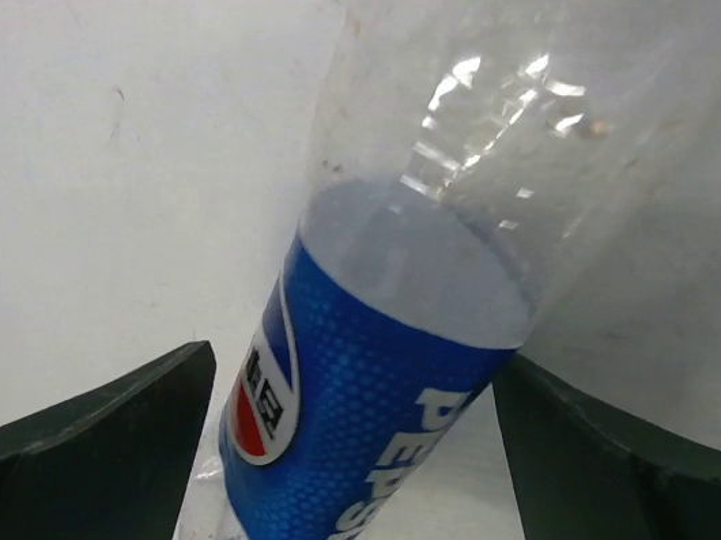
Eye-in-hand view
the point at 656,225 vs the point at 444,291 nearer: The point at 444,291.
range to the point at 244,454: 12 cm.
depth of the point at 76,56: 19 cm.
